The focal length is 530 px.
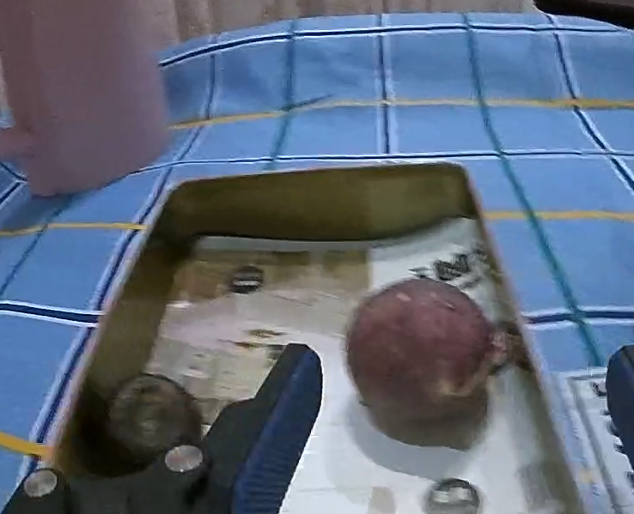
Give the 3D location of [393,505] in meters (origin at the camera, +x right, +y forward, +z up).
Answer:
(0.021, 0.159, -0.082)

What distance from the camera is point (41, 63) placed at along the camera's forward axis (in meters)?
0.319

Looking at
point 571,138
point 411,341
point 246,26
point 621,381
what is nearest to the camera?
point 621,381

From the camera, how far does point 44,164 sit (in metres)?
0.356

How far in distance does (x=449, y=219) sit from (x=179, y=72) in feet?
1.066

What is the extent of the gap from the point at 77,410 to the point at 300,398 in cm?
9.4

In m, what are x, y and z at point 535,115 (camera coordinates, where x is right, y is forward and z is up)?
(0.167, 0.374, 0.111)

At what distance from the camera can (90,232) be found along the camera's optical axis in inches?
12.53

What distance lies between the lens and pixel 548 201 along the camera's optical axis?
28.3 cm

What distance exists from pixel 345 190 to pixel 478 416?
0.418 feet

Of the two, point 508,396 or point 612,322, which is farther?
point 612,322

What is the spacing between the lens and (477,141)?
14.00 inches

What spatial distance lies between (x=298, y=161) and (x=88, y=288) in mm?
164

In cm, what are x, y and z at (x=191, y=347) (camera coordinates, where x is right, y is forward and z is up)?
(-5.8, 23.1, -4.0)

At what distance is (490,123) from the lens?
0.372m

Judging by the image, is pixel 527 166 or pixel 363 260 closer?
pixel 363 260

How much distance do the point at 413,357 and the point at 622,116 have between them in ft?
1.078

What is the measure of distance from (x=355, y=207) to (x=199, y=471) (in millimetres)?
197

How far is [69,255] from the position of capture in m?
0.300

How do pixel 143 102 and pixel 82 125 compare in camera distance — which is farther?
pixel 143 102

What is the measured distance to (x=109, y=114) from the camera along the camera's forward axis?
361 millimetres

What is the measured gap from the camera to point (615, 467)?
15.1 centimetres

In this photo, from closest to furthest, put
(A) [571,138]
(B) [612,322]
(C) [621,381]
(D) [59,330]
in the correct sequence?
(C) [621,381]
(B) [612,322]
(D) [59,330]
(A) [571,138]
